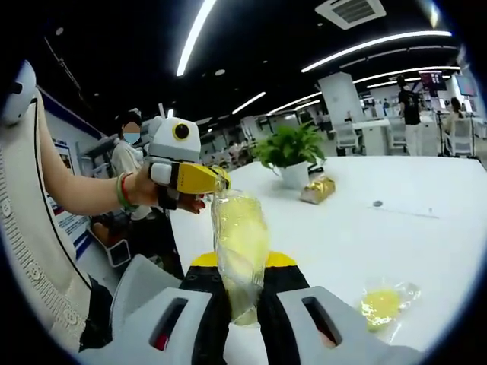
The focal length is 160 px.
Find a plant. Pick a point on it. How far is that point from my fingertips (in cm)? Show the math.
Where the fingertips would meet: pixel (258, 245), depth ≈ 12.8 cm
Plant: pixel (293, 146), depth ≈ 71.0 cm
Ahead = object depth - fingertip depth = 71.0 - 12.8 = 58.2 cm
Right of the fingertips ≈ 21.4 cm
Down from the fingertips ≈ -21.1 cm
Distance = sqrt(ahead^2 + right^2 + down^2) = sqrt(58.2^2 + 21.4^2 + (-21.1)^2) = 65.5 cm
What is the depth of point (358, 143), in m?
2.542
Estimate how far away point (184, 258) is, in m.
0.508
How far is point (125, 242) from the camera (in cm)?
132.0
